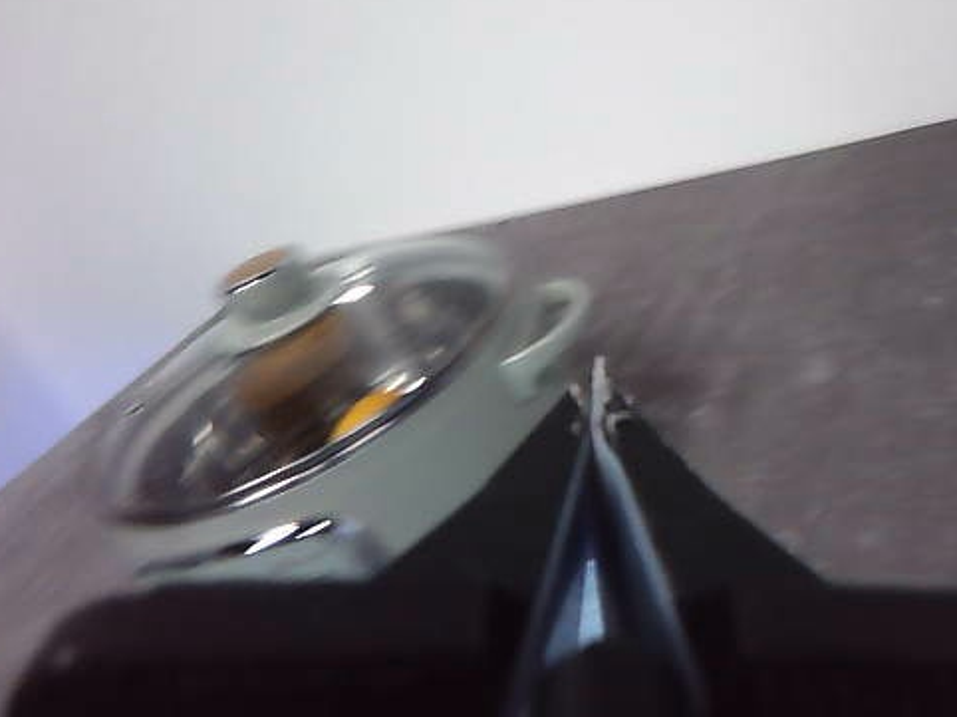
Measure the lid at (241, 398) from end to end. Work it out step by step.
Real size: about 22.5 cm
Endpoints: (107, 498), (458, 238)
Size in pixels = sqrt((458 - 107)^2 + (498 - 238)^2) = 437 px
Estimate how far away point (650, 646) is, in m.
0.084
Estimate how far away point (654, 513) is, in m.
0.091
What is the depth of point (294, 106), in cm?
99.3
